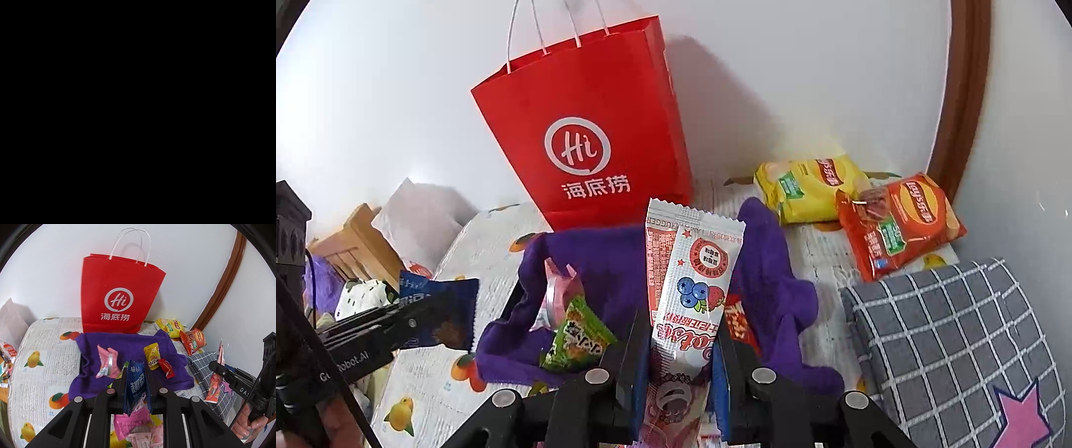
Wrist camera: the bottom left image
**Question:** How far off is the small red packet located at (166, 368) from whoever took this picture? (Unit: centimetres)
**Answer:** about 31.9cm

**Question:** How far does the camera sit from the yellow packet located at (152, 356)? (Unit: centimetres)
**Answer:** about 32.8cm

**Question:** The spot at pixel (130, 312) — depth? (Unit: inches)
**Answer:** about 13.1in

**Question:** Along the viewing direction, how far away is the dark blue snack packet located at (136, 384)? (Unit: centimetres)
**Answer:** about 9.3cm

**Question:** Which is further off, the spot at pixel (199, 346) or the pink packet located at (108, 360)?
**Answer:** the spot at pixel (199, 346)

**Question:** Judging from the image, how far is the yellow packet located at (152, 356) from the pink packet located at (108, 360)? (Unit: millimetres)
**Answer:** about 142mm

